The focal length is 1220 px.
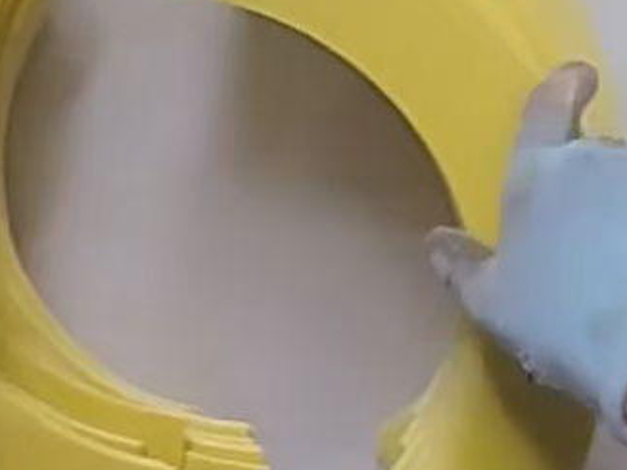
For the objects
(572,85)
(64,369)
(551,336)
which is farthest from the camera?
(64,369)

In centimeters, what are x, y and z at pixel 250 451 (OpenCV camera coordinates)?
(-2.9, 10.0, 56.4)

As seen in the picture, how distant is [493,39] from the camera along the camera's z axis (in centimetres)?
51.2

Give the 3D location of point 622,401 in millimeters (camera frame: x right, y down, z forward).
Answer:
(105, 57, 415)

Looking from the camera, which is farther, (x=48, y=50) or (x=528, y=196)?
(x=48, y=50)

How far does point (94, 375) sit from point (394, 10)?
0.219 metres

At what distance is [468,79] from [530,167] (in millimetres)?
57

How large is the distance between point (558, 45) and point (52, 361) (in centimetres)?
27.2

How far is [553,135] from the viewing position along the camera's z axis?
47.9 centimetres

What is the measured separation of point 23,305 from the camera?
0.574 m

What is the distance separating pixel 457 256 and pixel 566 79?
0.279ft

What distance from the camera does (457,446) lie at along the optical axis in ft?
1.766

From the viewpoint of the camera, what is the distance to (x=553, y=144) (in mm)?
476

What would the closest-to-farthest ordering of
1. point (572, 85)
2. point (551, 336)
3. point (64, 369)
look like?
point (551, 336) < point (572, 85) < point (64, 369)

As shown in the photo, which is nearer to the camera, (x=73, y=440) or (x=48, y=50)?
(x=73, y=440)

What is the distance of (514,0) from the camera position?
0.529 meters

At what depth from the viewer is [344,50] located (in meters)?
0.514

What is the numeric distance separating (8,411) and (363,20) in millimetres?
225

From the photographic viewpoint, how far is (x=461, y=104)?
512 millimetres

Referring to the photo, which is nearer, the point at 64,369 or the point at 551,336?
the point at 551,336

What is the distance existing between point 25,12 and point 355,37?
0.166 m

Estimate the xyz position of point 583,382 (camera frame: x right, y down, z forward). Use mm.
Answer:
(96, 52, 431)

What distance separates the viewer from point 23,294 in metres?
0.577
